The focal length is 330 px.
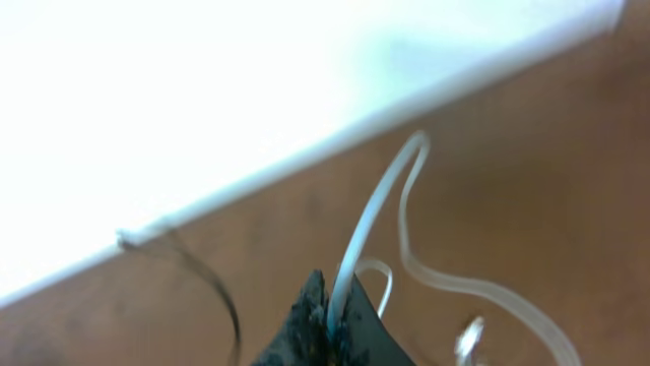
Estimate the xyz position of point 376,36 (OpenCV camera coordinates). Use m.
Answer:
(0.059, -0.158, 0.357)

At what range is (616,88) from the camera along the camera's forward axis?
380 mm

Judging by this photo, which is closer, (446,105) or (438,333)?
(438,333)

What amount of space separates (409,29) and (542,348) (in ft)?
1.118

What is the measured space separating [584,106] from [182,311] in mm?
573

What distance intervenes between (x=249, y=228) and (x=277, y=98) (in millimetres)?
194

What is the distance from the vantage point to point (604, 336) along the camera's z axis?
286 millimetres

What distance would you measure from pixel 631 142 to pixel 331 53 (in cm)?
33.5

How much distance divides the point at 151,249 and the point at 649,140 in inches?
26.03

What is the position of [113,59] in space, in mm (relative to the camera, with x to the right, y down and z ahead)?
(-194, -113, 303)

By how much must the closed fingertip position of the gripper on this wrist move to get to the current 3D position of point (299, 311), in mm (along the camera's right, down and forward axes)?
(-5, -8, -27)

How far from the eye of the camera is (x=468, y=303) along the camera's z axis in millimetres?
335

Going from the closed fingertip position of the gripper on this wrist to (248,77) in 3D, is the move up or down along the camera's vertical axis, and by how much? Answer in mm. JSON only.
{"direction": "up", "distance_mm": 147}

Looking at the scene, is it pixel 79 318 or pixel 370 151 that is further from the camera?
pixel 79 318

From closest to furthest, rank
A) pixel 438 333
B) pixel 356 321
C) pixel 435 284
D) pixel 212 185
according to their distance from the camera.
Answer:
pixel 356 321 → pixel 438 333 → pixel 435 284 → pixel 212 185

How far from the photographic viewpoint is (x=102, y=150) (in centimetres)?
38.2

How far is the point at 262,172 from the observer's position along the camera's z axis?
0.493 metres

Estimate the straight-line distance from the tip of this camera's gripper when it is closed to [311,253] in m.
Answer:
0.334

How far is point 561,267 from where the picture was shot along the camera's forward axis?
32.1 cm

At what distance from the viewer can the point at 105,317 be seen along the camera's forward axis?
495 mm

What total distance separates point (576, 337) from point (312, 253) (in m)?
0.278

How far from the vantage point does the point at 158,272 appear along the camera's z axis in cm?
49.9

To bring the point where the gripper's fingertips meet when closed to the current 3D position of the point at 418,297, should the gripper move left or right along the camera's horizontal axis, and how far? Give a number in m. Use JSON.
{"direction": "right", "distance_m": 0.105}

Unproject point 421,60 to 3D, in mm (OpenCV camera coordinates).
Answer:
(122, -148, 401)

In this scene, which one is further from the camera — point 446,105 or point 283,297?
point 446,105

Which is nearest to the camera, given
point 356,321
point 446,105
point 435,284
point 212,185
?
point 356,321

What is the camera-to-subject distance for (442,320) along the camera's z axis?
0.336 meters
